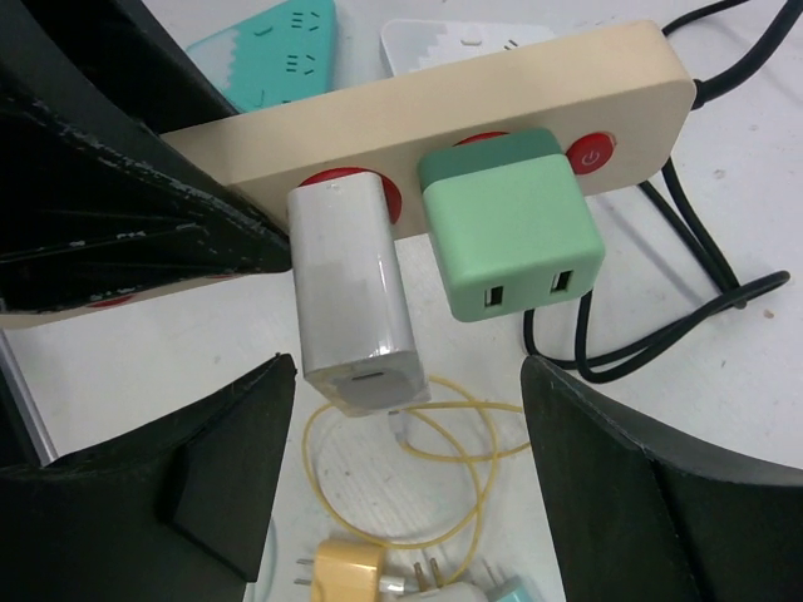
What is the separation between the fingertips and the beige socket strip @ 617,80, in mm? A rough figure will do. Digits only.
102
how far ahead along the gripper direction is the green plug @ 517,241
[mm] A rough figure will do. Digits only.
7
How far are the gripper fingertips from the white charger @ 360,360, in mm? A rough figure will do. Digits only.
37
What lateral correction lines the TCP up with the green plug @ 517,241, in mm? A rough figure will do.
right 27
